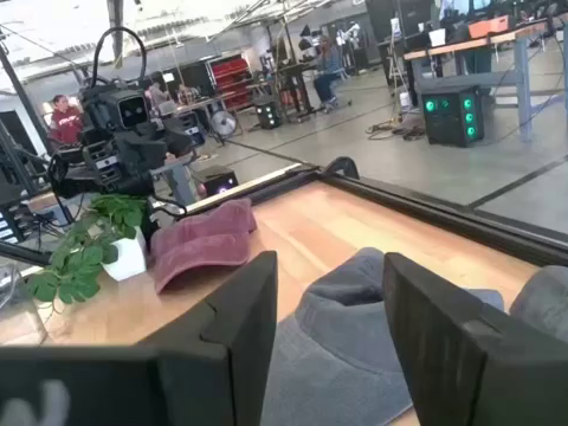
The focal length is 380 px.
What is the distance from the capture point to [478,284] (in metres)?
0.38

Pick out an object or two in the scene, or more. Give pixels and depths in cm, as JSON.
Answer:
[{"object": "grey hat", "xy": [352, 326], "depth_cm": 29.5}, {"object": "maroon hat", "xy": [204, 243], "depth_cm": 57.1}]

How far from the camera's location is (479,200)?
2.70 m

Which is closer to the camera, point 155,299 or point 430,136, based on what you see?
point 155,299

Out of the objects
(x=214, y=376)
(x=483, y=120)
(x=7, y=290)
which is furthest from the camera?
(x=483, y=120)

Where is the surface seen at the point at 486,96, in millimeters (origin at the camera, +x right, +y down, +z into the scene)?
(2184, -1253, 4057)

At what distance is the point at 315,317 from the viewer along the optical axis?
0.31 m

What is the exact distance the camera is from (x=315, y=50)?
5092mm

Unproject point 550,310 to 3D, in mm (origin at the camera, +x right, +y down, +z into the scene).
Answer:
(173, 63, 242)

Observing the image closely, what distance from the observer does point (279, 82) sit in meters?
5.17

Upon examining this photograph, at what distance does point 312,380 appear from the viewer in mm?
292

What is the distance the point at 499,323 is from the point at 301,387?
25.5 cm

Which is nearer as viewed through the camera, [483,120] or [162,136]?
[162,136]

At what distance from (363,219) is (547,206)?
236.2 cm

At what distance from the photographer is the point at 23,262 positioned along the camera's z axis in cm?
68.4

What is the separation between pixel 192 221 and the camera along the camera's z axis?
0.63m

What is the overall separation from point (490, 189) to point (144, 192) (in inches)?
109.12

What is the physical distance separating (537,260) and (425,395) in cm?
37.1
